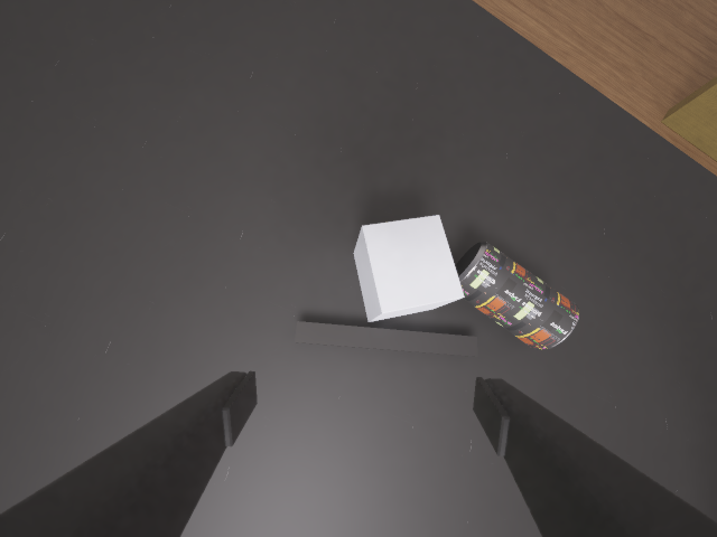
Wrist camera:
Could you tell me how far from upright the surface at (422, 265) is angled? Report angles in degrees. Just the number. 90
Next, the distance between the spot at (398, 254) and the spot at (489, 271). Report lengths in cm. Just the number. 10.0
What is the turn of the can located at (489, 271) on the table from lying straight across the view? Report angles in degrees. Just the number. 36
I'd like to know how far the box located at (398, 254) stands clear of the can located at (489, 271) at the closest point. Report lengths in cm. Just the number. 1.6
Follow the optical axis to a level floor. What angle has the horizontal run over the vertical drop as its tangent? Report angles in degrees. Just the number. 18
